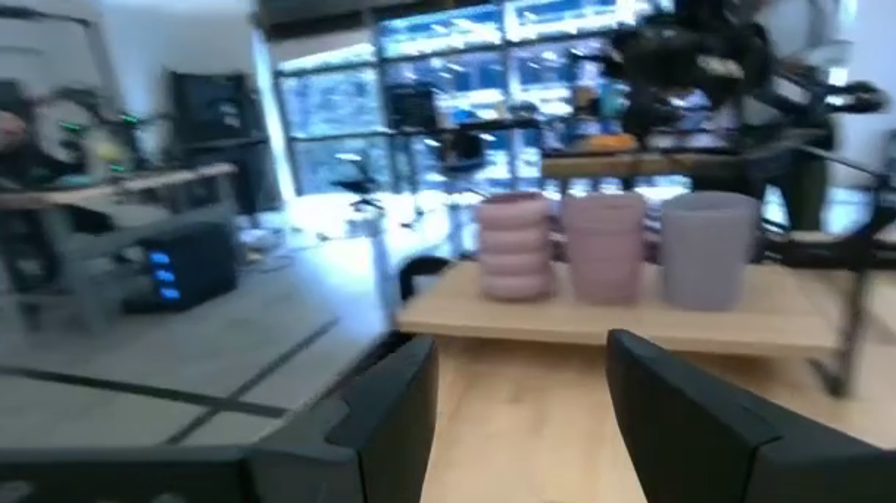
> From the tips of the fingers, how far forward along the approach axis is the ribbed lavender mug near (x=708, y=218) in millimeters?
approx. 306 millimeters
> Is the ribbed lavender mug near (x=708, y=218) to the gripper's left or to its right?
right
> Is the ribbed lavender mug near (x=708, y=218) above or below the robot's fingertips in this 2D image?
above
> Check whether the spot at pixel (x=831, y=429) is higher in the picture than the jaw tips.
no
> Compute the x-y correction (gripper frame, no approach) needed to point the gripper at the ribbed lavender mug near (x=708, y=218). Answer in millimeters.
right 190 millimeters, down 43 millimeters
